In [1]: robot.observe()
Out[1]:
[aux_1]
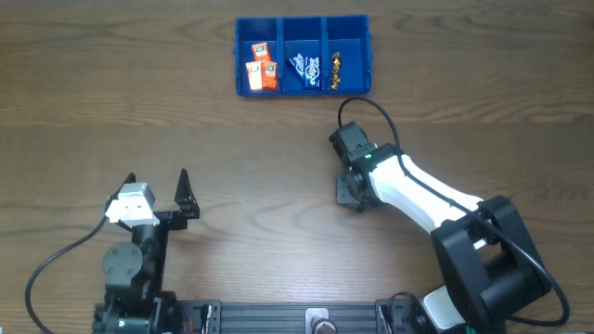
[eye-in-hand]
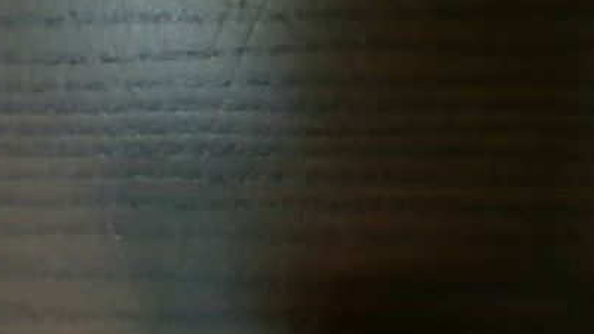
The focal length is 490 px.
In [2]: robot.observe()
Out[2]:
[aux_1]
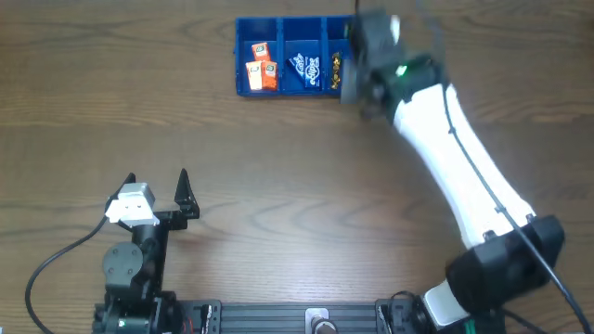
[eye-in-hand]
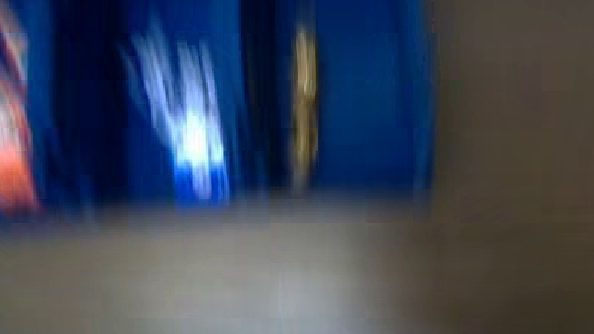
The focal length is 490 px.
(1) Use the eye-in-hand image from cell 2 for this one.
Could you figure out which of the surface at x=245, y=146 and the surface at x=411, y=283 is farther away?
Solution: the surface at x=411, y=283
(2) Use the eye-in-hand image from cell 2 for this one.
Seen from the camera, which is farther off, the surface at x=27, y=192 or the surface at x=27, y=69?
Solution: the surface at x=27, y=192
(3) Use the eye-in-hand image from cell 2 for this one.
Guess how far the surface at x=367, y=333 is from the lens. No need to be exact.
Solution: roughly 29 cm
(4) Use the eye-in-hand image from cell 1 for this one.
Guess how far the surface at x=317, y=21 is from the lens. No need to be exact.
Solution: roughly 7 cm
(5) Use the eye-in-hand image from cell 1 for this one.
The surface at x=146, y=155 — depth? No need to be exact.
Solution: roughly 8 cm
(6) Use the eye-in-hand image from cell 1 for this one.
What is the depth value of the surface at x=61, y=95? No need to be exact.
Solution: roughly 8 cm
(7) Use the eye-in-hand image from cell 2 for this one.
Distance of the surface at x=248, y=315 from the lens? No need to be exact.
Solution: roughly 30 cm
